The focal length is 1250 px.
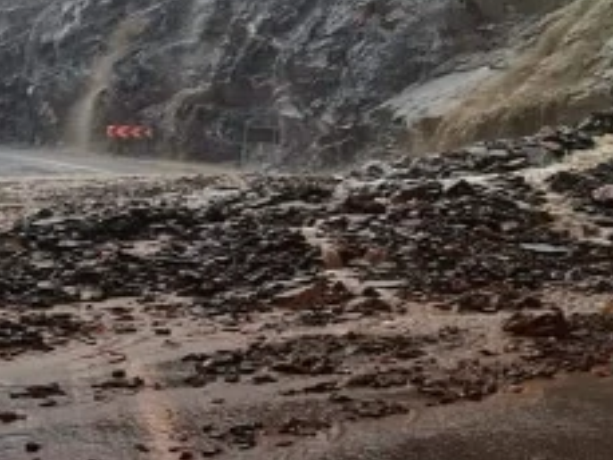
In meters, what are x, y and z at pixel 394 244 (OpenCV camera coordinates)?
(0.93, 0.15, 13.23)

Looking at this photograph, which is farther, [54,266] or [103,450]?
[54,266]

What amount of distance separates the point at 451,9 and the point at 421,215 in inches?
885

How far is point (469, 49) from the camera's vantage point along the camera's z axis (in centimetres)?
3478

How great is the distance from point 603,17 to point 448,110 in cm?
466

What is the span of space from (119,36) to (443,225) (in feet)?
152

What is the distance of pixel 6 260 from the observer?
1325 centimetres

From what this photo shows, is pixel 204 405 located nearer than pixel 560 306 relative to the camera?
Yes

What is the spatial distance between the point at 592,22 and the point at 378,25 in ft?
39.5

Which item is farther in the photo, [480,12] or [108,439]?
[480,12]

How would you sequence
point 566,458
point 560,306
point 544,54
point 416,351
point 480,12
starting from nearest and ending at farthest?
point 566,458, point 416,351, point 560,306, point 544,54, point 480,12

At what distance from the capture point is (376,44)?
38347 mm

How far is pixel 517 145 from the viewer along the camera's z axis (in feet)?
63.5

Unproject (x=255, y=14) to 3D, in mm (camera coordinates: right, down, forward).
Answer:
(-1946, -8213, 47407)

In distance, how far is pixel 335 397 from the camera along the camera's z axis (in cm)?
731

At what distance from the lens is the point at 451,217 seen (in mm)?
14232

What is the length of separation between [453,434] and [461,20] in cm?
3002

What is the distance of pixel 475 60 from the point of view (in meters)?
33.9

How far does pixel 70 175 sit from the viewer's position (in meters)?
35.0

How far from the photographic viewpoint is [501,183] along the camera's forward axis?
16.0 metres

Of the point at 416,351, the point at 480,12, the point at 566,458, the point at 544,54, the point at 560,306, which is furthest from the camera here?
the point at 480,12

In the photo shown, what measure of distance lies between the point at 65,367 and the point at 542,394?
3108 millimetres

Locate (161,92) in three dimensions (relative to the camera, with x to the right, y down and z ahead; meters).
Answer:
(-6.07, -5.78, 52.13)
